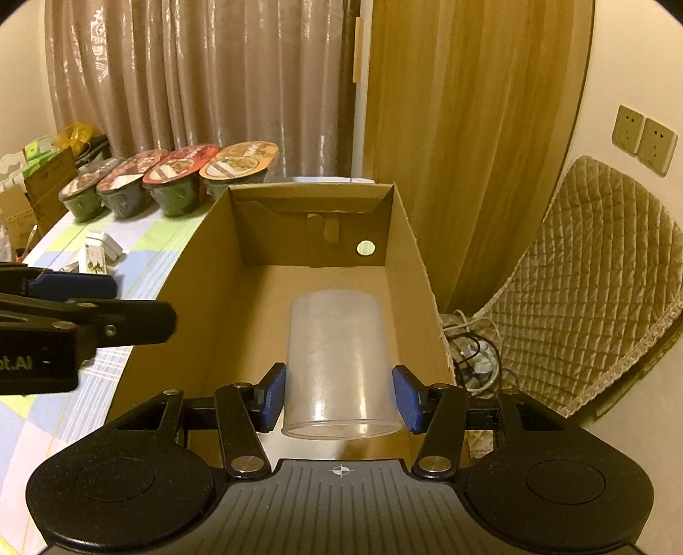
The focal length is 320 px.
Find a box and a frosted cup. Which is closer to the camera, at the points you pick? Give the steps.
Box: at (269, 243), depth: about 42.5 cm
Frosted cup: at (340, 386), depth: about 12.1 cm
Depths: 12.1 < 42.5
Closer to the camera: frosted cup
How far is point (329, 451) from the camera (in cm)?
26.8
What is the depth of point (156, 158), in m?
0.58
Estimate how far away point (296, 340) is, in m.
0.14
